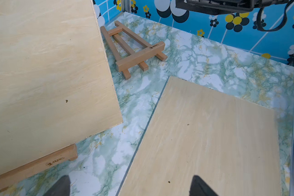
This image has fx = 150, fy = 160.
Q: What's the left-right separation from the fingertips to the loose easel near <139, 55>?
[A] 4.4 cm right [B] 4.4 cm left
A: [A]
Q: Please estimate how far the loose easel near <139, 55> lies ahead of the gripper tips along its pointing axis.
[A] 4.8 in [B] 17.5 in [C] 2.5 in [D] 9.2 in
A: [B]
